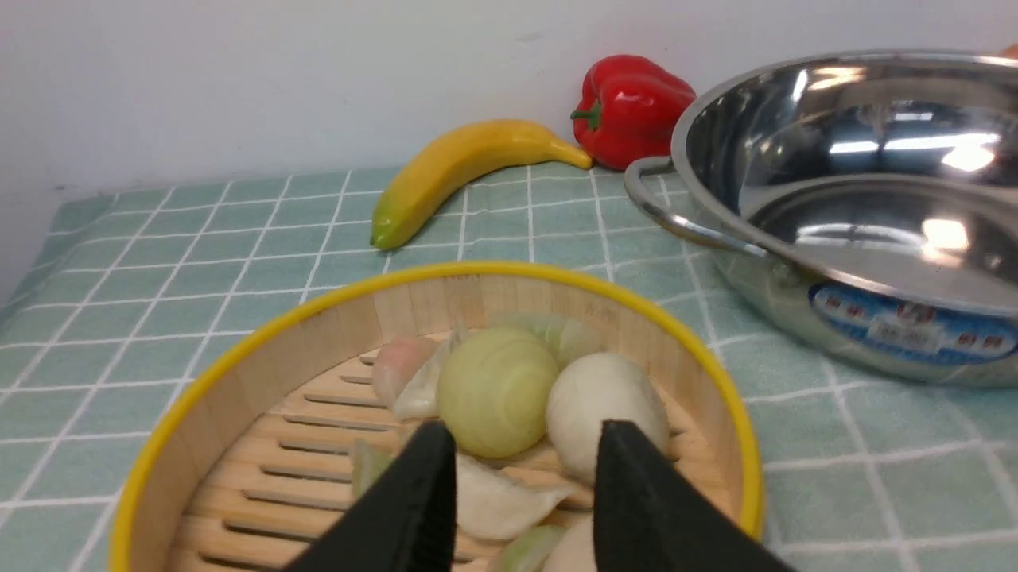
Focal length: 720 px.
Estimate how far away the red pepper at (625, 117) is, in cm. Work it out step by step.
True size ≈ 7.8 cm
Edges: (604, 165), (652, 61)
Size in the image = √((652 - 604)² + (165 - 61)²) = 115 px
Distance from the camera = focal length · true size / size in the image = 720 · 7.8 / 115 = 48.8 cm
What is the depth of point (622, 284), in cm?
41.8
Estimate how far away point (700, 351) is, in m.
0.29
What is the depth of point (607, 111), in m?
0.49
